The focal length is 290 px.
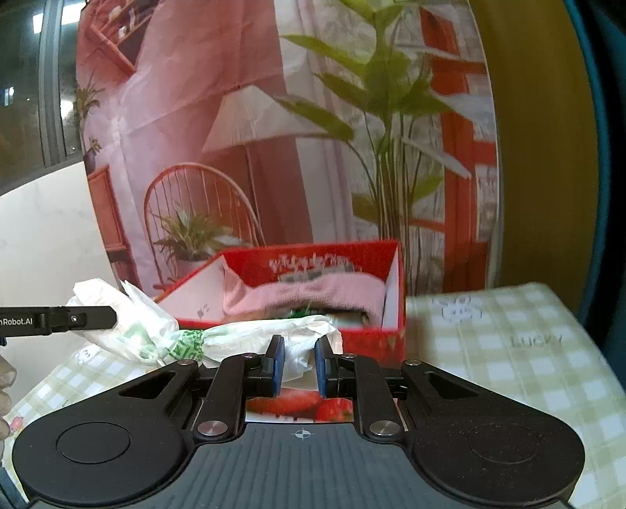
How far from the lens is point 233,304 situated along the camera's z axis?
49.3 cm

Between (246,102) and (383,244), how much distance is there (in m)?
0.414

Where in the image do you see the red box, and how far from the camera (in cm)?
(368, 337), 22.9 cm

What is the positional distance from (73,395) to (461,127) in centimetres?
83.8

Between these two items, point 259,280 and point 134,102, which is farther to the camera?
point 134,102

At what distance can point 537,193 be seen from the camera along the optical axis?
41.7 centimetres

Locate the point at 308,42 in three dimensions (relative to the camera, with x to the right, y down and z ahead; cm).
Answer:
(1.4, -45.3, 44.4)

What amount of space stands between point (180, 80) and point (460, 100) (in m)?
0.635

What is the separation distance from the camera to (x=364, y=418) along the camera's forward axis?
2.40 inches

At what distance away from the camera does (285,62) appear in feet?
1.561

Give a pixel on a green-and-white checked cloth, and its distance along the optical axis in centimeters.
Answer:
(509, 352), 31.7 centimeters

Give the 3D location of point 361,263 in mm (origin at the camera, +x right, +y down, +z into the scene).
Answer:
(92, -15, 445)

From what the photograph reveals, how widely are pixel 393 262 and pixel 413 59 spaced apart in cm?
38.4

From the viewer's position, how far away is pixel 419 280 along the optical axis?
0.603 m

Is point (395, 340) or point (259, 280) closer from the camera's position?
point (395, 340)

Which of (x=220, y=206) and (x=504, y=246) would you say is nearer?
(x=504, y=246)

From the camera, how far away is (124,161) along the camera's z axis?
74.0 centimetres

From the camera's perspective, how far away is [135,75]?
60.3 cm

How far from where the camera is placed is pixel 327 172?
0.564 m
